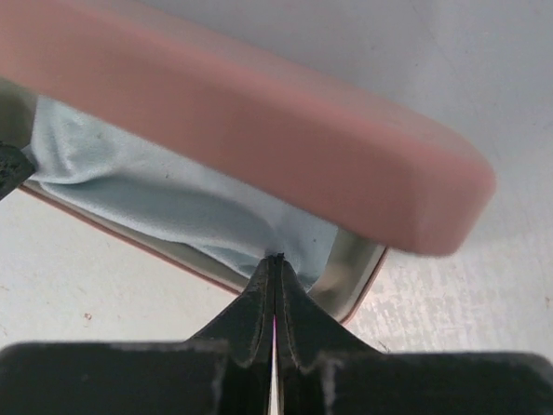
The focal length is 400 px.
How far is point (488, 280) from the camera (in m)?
0.139
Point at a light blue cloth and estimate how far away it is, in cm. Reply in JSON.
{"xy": [106, 171], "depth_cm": 15.7}
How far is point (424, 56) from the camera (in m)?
0.120
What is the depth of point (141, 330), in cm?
19.5
